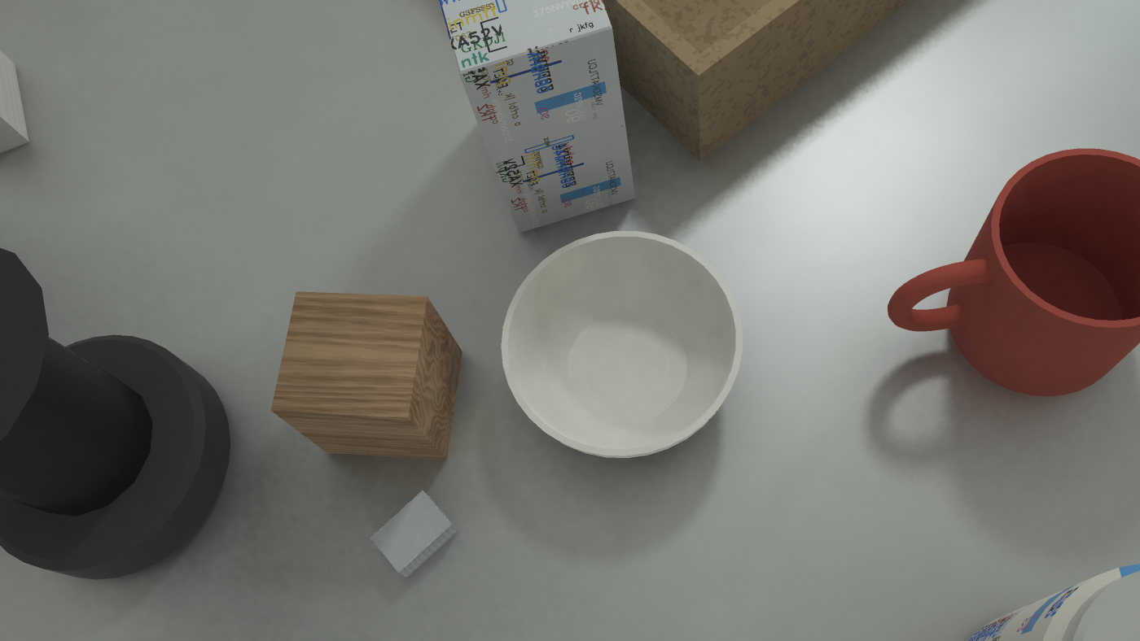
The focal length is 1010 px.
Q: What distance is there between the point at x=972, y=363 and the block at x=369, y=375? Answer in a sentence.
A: A straight line from the point at x=972, y=363 to the block at x=369, y=375 would be 27.6 centimetres long.
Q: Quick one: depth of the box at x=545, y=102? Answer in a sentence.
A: Seen from the camera, the box at x=545, y=102 lies at a depth of 43.6 centimetres.
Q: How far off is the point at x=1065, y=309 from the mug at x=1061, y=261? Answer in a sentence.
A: The point at x=1065, y=309 lies at a distance from the mug at x=1061, y=261 of about 2.5 centimetres.
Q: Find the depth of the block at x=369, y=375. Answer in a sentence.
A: The block at x=369, y=375 sits 43.5 centimetres from the camera.
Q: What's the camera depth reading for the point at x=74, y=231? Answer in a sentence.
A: The point at x=74, y=231 is at a depth of 56.7 centimetres.
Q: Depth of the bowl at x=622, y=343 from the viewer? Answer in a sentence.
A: Looking through the camera, the bowl at x=622, y=343 is about 49.5 centimetres away.
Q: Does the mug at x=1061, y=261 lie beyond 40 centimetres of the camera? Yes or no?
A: yes
